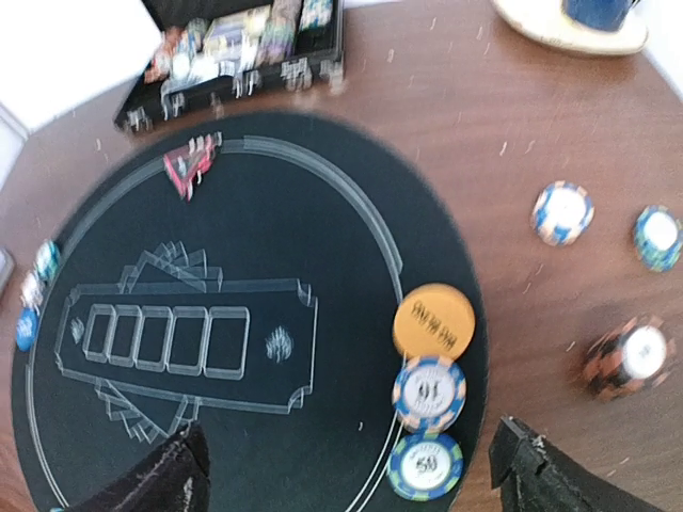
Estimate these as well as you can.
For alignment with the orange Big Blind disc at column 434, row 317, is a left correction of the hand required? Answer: no
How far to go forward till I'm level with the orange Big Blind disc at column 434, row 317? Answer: About 12.0cm along the axis.
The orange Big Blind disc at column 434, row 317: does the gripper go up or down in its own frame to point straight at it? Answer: Move down.
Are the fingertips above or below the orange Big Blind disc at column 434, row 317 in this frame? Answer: The fingertips appear below the orange Big Blind disc at column 434, row 317 in the frame.
